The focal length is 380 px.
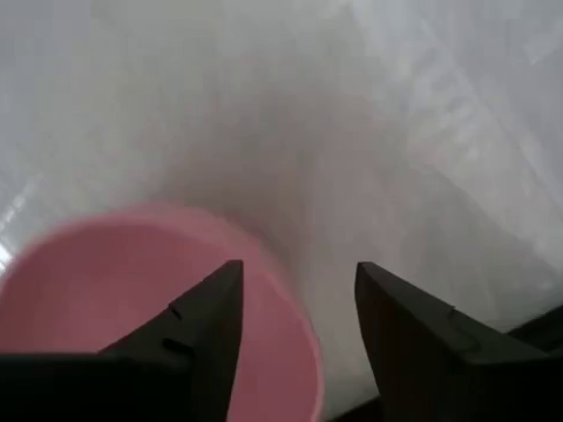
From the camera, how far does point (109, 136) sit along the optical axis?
20.7 centimetres

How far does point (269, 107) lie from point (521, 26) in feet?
0.396

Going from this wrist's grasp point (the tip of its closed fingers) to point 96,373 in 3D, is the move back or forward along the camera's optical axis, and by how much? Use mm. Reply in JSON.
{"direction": "back", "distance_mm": 77}

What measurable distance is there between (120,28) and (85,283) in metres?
0.133

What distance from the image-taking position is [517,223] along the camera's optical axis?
0.680 feet

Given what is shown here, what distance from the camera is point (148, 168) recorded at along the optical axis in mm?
212

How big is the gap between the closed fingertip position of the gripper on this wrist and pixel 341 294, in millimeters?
129

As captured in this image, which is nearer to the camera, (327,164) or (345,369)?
(327,164)

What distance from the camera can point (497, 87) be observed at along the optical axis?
0.185m

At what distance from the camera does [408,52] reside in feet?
0.600

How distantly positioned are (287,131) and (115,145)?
0.320 ft

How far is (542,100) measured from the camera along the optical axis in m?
0.186

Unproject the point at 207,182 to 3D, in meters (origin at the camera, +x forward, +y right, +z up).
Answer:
(0.212, -0.042, 0.016)

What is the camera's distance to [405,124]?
0.194m

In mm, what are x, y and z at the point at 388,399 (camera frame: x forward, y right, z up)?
(83, 23, -41)

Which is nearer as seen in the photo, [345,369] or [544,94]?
[544,94]

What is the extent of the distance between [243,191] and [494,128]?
0.433 ft

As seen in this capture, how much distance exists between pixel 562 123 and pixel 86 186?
0.838 feet

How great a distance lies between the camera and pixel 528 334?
8.73 inches

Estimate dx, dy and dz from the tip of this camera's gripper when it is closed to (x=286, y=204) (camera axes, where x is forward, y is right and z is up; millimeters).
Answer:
(104, -3, 23)

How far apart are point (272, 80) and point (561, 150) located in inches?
5.81

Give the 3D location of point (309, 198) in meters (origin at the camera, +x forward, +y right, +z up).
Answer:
(0.211, 0.015, 0.007)

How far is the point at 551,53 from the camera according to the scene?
0.587ft

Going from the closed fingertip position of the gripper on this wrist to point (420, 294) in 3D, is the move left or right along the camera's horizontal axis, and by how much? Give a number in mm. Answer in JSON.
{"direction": "right", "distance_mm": 24}
